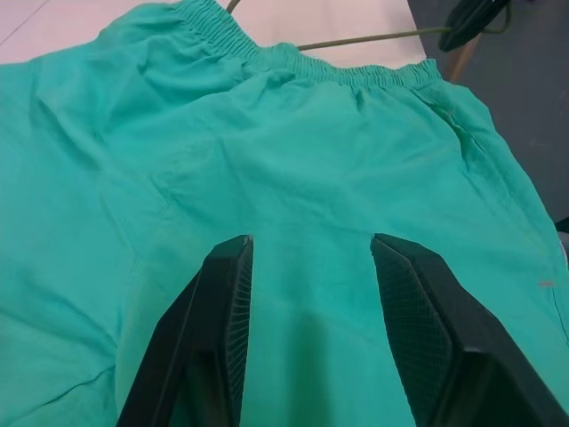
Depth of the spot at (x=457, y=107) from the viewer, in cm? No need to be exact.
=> 25 cm
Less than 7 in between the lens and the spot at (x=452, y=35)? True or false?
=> False
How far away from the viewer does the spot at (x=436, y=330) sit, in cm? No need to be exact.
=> 6 cm
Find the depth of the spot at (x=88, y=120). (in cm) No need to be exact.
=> 22 cm
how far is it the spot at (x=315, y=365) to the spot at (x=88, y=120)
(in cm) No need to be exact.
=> 20 cm
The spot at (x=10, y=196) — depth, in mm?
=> 184 mm
